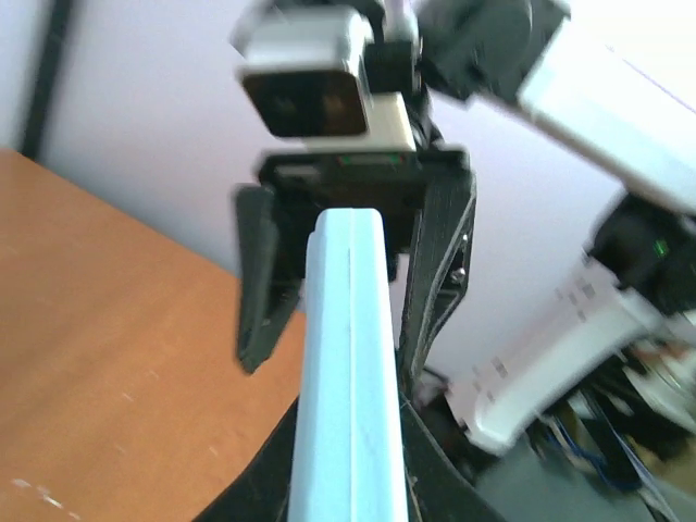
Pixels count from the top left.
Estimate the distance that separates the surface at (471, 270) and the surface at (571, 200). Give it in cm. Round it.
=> 18 cm
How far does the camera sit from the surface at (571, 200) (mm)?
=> 651 mm
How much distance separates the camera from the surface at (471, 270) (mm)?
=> 709 mm
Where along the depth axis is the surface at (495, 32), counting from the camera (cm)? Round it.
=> 22 cm
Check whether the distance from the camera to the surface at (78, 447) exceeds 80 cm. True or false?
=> false
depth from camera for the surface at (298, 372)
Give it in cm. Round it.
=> 60 cm
